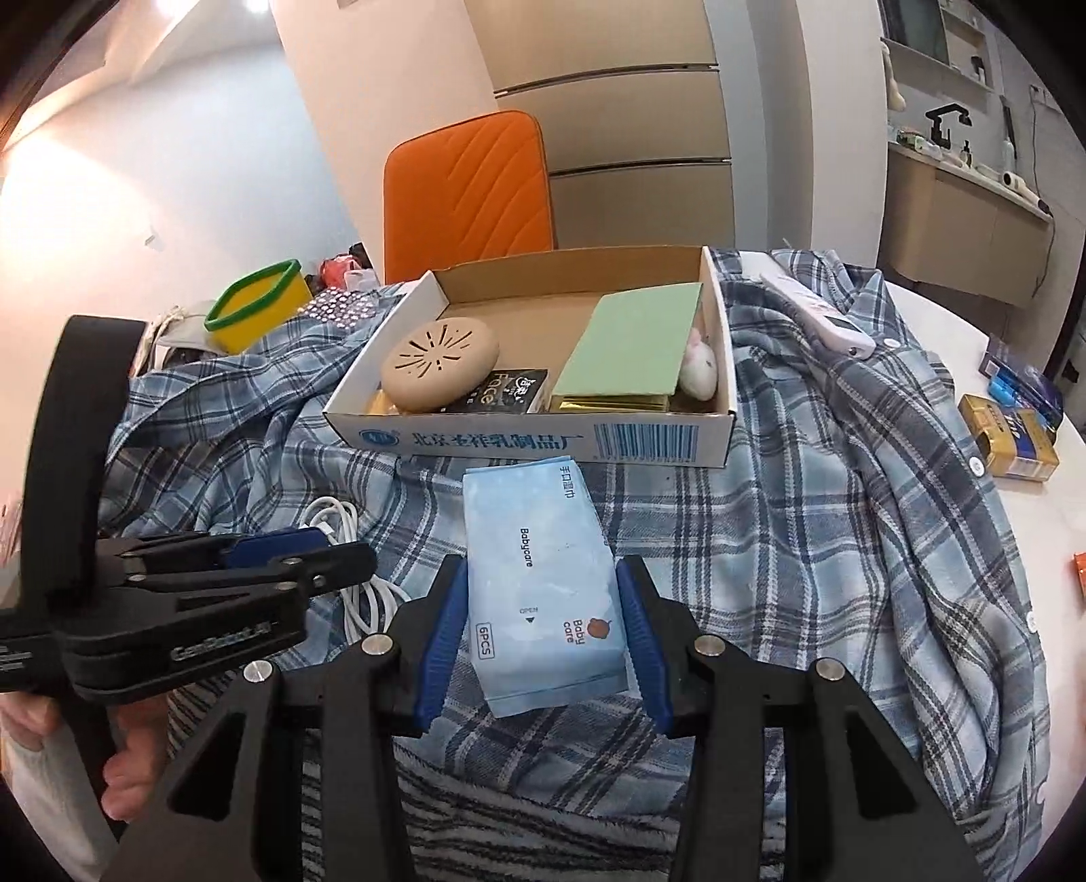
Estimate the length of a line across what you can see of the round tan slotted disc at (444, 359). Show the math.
Actual size ~ 7.9 cm
Edge pixels: (386, 394), (494, 331)
Size in the image = sqrt((494 - 386)**2 + (394 - 331)**2) = 125 px
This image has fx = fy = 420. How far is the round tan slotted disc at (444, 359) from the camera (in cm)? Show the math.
Distance = focal length * actual size / size in the image = 420 * 7.9 / 125 = 26.5 cm
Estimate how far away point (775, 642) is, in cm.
13.0
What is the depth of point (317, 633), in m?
0.181
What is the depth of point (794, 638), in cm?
12.8
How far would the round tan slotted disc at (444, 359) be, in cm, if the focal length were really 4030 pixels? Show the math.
Distance = focal length * actual size / size in the image = 4030 * 7.9 / 125 = 254.7 cm
